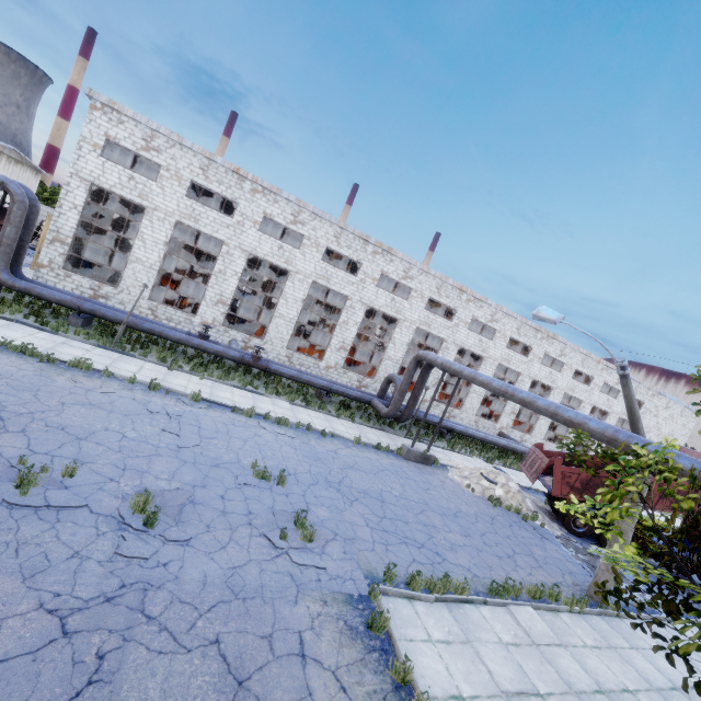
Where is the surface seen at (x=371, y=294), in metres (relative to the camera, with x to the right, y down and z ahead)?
(1.58, -4.17, 25.91)

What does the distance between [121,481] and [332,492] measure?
591cm

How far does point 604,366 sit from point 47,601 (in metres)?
42.5

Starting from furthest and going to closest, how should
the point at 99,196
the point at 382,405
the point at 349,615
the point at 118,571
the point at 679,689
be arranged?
the point at 99,196 → the point at 382,405 → the point at 679,689 → the point at 349,615 → the point at 118,571

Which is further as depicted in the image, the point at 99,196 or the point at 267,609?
the point at 99,196

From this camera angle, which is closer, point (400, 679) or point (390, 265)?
point (400, 679)

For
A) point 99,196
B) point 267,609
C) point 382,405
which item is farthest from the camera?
point 99,196

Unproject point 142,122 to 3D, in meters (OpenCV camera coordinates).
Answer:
(-11.46, -12.61, 19.36)

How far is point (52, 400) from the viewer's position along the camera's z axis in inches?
390

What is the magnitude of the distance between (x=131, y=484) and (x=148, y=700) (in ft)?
14.8

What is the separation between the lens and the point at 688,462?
805 centimetres

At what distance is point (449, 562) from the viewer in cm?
1002

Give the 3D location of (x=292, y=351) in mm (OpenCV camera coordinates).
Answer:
(-4109, 39, 25047)

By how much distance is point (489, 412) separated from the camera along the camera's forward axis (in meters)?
37.2

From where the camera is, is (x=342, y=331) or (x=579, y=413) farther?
(x=342, y=331)

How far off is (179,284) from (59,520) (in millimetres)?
31950

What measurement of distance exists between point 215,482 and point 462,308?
79.4 feet

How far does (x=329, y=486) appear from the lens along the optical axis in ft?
37.8

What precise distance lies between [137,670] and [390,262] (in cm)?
2450

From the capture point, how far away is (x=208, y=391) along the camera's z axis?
51.2 feet

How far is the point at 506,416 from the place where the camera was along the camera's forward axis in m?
32.5

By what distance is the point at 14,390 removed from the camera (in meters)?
9.64

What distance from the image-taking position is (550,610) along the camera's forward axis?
968 cm
